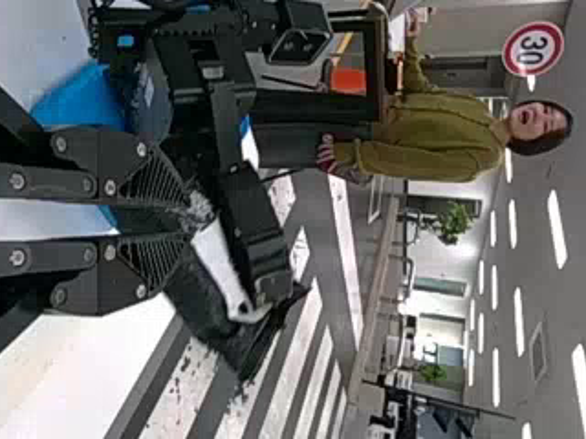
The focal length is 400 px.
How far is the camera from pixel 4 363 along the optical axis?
427mm

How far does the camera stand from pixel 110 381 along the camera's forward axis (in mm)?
564

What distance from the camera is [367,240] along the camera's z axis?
6.597 metres

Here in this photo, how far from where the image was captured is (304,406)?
404.0 centimetres

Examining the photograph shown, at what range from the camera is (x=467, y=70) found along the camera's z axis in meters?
6.875

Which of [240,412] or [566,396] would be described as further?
[566,396]

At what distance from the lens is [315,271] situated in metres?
3.996

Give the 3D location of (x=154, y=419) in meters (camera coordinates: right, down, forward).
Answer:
(-0.638, 0.930, 1.871)

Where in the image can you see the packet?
(202, 297)

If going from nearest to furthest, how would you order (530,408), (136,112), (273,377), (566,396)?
(136,112), (273,377), (566,396), (530,408)

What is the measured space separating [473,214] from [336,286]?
450.3cm

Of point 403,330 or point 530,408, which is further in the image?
point 403,330

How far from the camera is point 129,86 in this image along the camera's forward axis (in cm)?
51.3

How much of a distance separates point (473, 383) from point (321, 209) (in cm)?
595.6

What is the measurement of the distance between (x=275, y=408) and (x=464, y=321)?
19.840 ft

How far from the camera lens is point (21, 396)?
0.445m

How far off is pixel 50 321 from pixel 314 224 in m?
3.388

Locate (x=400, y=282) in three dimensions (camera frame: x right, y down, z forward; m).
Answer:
(2.370, 1.394, 8.676)
